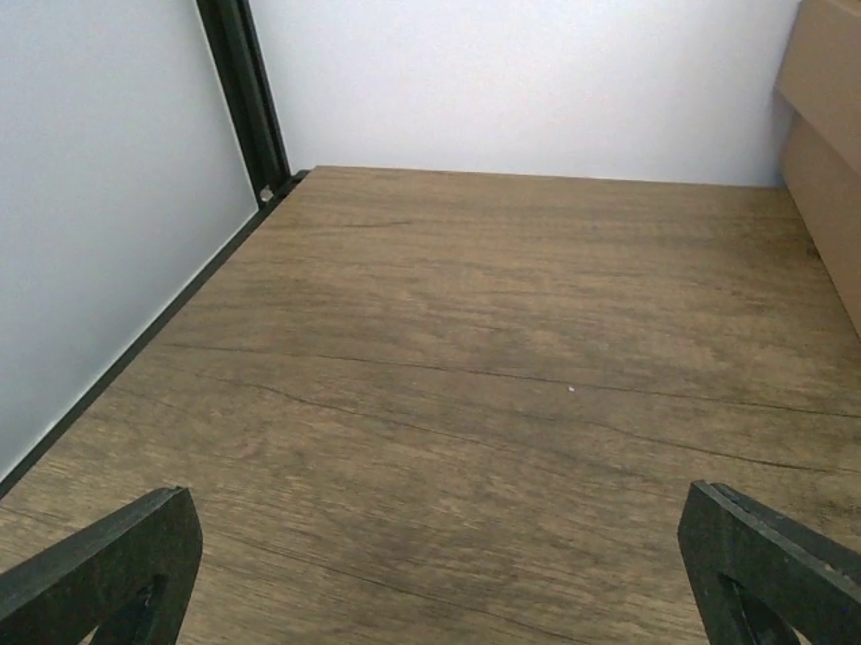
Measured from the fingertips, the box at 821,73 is 14.6 in away.
